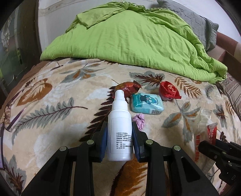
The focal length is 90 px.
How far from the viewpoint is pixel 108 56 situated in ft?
1.23

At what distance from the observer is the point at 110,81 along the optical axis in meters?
0.27

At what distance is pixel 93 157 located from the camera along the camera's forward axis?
66 mm

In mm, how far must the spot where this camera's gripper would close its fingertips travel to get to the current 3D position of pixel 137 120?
59

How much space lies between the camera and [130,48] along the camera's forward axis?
0.36 meters

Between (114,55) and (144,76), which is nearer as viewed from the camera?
(144,76)

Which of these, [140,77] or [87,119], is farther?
[140,77]

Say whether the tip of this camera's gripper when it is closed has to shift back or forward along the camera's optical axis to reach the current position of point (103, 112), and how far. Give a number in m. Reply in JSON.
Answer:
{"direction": "forward", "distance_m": 0.064}

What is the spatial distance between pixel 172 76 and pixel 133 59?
0.19 metres

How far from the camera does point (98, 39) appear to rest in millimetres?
360

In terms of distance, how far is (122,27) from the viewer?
1.184 ft

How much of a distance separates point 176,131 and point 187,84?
0.27 metres

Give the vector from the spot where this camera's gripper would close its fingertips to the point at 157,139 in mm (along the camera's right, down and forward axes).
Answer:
(75, 41, 30)

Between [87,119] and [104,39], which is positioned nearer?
[87,119]

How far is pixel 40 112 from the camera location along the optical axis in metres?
0.17

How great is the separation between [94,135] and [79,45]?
0.43 m

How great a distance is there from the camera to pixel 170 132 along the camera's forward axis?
17.0 centimetres

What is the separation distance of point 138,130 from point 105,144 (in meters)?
0.04

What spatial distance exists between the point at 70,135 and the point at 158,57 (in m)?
0.46

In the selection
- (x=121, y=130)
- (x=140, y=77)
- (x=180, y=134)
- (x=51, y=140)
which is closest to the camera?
(x=121, y=130)

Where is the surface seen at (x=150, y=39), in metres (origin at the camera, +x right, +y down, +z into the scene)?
(0.159, -0.323, 0.393)

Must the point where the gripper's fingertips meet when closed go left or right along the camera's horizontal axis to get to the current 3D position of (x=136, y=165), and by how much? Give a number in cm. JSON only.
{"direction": "right", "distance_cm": 2.7}

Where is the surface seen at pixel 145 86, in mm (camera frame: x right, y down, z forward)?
(79, -45, 284)

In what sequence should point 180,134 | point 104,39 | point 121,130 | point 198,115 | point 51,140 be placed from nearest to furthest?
1. point 121,130
2. point 51,140
3. point 180,134
4. point 198,115
5. point 104,39

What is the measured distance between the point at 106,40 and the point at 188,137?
471mm

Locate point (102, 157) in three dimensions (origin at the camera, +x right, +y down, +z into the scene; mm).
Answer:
(-16, 52, 71)

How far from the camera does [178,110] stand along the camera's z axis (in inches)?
8.53
